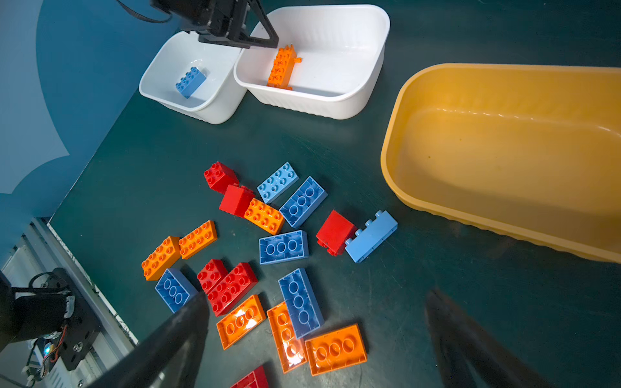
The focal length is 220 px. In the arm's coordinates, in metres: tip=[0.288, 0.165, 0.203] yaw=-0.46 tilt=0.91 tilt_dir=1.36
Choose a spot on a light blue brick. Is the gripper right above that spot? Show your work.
Light blue brick: pixel (371, 237)
Spot straight below the gripper: (359, 296)
Gap right in the picture ≈ 0.022 m
Gap up in the picture ≈ 0.059 m
Picture right, in the arm's axes = (cos(yaw), sin(yaw)) = (cos(-0.46), sin(-0.46)) = (0.896, -0.444)
Picture up, in the arm's axes = (-sin(yaw), cos(yaw)) = (0.444, 0.896)
Move = gap right · picture right + gap up · picture up = 0.022 · (0.896, -0.444) + 0.059 · (0.444, 0.896) = (0.046, 0.043) m
Target = tip + move = (0.288, 0.165) + (0.046, 0.043) = (0.334, 0.208) m
Distance to move = √(0.046² + 0.043²) = 0.063 m
Lined up (within 0.02 m)? 0.063 ≥ 0.02, so no
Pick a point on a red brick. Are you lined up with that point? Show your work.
Red brick: pixel (334, 231)
Spot straight below the gripper: (359, 296)
Gap right in the picture ≈ -0.021 m
Gap up in the picture ≈ 0.068 m
Picture right, in the arm's axes = (cos(yaw), sin(yaw)) = (cos(-0.46), sin(-0.46)) = (0.896, -0.444)
Picture up, in the arm's axes = (-sin(yaw), cos(yaw)) = (0.444, 0.896)
Move = gap right · picture right + gap up · picture up = -0.021 · (0.896, -0.444) + 0.068 · (0.444, 0.896) = (0.011, 0.070) m
Target = tip + move = (0.288, 0.165) + (0.011, 0.070) = (0.299, 0.235) m
Distance to move = √(0.011² + 0.070²) = 0.071 m
Lined up (within 0.02 m)? 0.071 ≥ 0.02, so no
